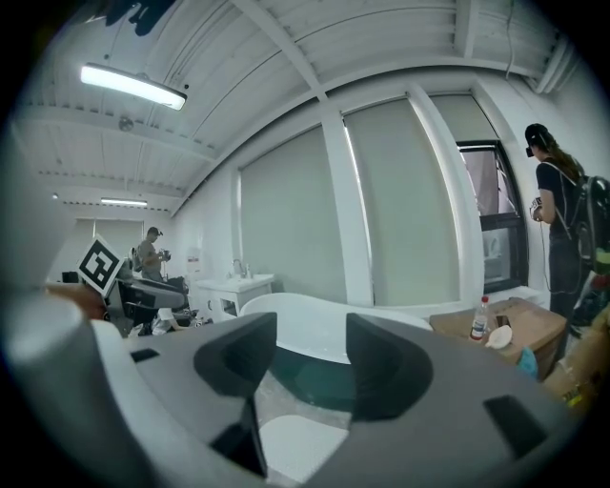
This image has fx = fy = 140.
Prompt: Which of these is closer to the viewer: the tub at x=324, y=328 or point x=225, y=235?
Response: The nearer one is the tub at x=324, y=328.

Prompt: How far does the camera sit from point x=298, y=358? I need it in meters.
Response: Its depth is about 0.61m.

Prompt: Less than 0.8m between the lens and point x=294, y=296? Yes or no?
Response: No.

Prompt: I'm trying to tell which is farther from the camera, point x=188, y=214 or point x=223, y=284.
Response: Point x=188, y=214, it's more distant.

Prompt: Between the tub at x=324, y=328 and point x=188, y=214, what's the distance? I need it in meters.
Response: Somewhere around 4.34m.

Prompt: Along the viewing direction, how far away is point x=275, y=234? I need it in meters.
Response: It's 1.81m away.

Prompt: Camera-to-point x=212, y=172 range? I need it in meters.
Response: Estimated at 2.57m.

